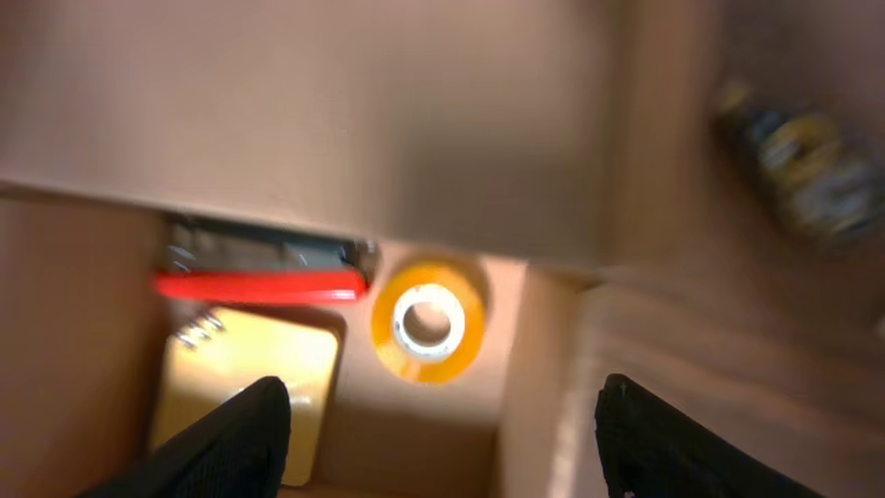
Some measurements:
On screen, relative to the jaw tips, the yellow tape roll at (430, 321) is higher.
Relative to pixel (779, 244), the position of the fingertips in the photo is lower.
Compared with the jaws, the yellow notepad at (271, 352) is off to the left.
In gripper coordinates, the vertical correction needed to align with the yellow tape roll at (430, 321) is 61 mm down.
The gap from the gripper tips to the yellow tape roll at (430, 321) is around 138 mm.
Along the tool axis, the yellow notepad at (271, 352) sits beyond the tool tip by 109 mm.
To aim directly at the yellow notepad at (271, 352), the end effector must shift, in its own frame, down.
